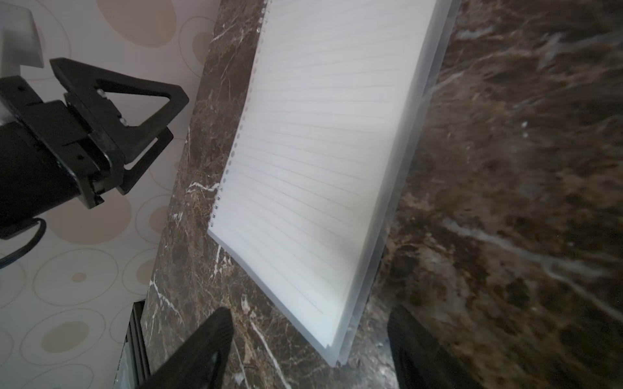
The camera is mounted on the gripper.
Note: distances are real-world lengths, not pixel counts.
[request] Based on this photo, what's the distance between the spot at <67, 118> and the spot at <229, 169>? Use a full sentence.
[reply] The direct distance between the spot at <67, 118> and the spot at <229, 169> works out to 13.1 centimeters.
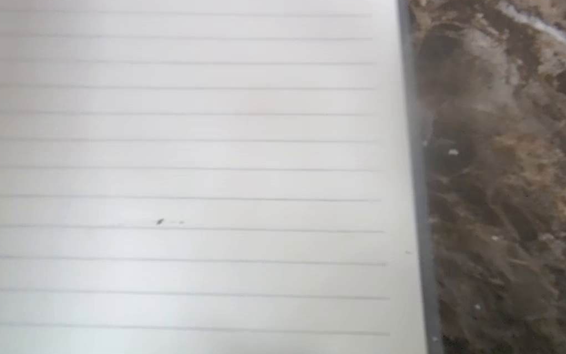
[request] Based on this photo, what's the distance between the spot at <97, 133> and the spot at <488, 153>? Use a full sentence.
[reply] The direct distance between the spot at <97, 133> and the spot at <488, 153> works out to 12.8 centimeters.
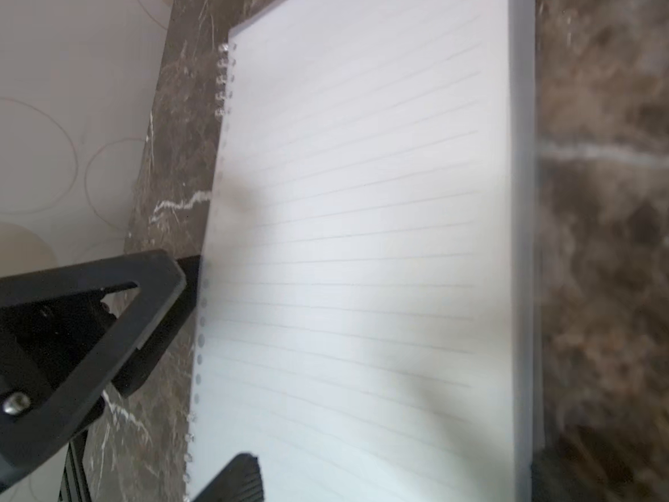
[request] Based on this photo, what's the distance between the spot at <338, 377> and the spot at <80, 215>? Use a full sentence.
[reply] The direct distance between the spot at <338, 377> and the spot at <80, 215> works out to 43.4 centimeters.
